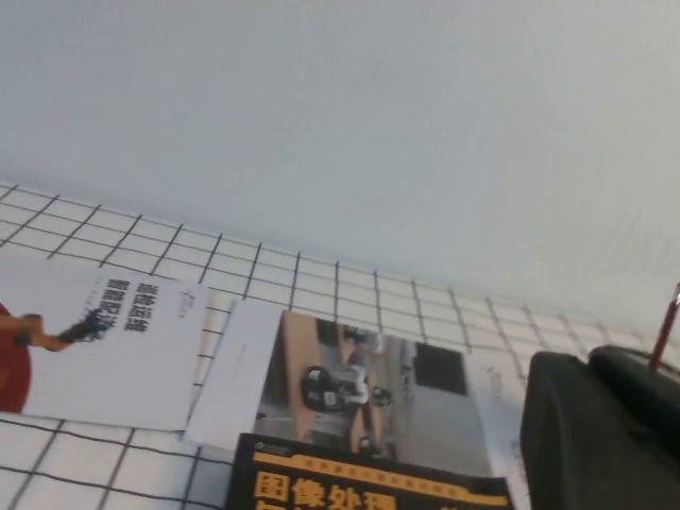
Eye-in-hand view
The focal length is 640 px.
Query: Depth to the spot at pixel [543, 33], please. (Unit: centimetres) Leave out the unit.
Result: 68.3
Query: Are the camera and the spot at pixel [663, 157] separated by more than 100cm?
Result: No
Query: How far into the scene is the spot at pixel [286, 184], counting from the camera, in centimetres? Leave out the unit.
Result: 78.2
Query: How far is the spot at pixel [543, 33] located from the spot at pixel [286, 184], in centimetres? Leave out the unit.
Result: 32.9
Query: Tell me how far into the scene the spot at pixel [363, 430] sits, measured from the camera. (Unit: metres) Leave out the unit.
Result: 0.531
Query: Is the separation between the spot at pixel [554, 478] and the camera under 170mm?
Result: Yes
